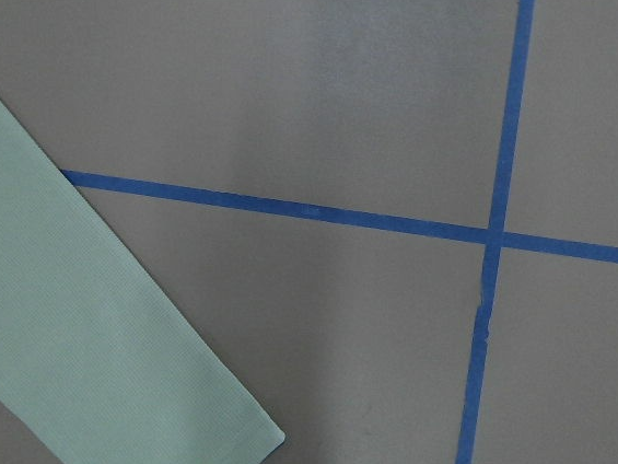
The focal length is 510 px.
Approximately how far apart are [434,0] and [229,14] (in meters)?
0.140

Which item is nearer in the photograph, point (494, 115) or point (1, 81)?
point (494, 115)

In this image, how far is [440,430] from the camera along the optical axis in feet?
1.086

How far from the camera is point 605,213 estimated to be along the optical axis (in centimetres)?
32.9

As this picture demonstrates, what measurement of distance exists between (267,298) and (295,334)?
0.031 m

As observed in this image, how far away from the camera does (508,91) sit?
335 mm

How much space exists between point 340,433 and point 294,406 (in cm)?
3.5

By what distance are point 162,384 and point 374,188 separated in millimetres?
195

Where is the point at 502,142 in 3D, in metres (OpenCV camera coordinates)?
(0.127, -0.059, 0.334)

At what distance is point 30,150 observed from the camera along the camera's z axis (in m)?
0.353

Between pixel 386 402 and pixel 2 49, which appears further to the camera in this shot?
pixel 2 49

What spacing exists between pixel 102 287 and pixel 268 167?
0.462ft

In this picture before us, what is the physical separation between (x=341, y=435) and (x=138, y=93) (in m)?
0.270

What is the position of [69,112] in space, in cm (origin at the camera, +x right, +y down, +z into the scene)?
(-16.9, -8.5, 35.4)

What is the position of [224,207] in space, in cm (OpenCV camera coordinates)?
(-5.8, -1.7, 34.4)

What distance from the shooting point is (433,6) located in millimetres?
340

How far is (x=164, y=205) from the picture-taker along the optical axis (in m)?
0.347

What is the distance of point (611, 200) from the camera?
0.329 m

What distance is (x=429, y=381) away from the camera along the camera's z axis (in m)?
0.332

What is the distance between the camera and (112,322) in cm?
34.5
